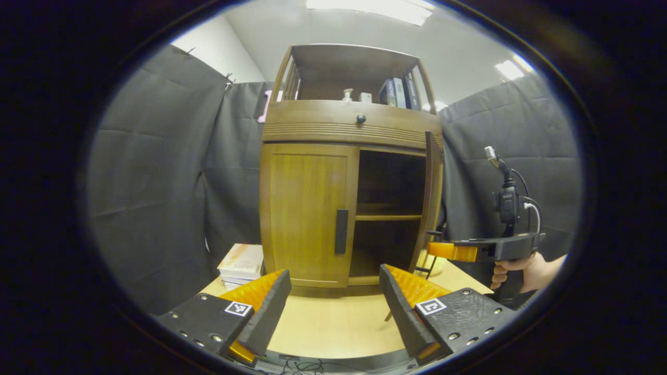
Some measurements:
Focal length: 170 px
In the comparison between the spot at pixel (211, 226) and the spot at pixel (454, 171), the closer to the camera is the spot at pixel (211, 226).
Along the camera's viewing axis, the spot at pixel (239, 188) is 27.6 in out.
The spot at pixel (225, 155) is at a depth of 26.5 in.
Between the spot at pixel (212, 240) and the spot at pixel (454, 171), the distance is 56.9 in.
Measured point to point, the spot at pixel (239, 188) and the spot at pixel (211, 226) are 11.4 in apart.
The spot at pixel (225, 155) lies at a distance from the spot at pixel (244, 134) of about 5.9 in.
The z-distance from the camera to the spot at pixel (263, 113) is 28.0 in.
